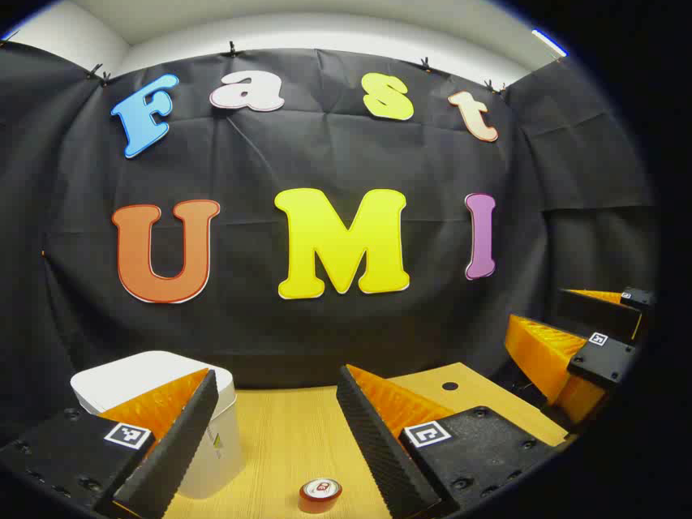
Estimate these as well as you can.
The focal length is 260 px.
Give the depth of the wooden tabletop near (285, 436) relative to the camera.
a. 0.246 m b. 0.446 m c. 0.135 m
b
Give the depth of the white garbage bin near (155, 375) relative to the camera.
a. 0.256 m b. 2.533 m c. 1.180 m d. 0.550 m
a
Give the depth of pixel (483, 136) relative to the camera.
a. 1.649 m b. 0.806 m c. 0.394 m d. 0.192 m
b
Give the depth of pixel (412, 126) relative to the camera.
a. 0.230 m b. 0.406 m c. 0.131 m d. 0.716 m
d
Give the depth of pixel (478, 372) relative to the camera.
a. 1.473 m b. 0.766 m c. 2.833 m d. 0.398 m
b
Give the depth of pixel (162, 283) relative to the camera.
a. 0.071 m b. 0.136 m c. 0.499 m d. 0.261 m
c
